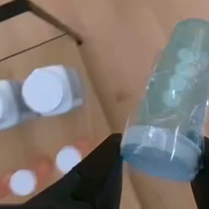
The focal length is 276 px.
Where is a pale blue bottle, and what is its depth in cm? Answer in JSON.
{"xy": [169, 99], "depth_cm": 9.5}
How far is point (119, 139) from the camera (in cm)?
9.6
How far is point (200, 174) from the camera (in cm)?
9.5
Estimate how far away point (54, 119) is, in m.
0.34
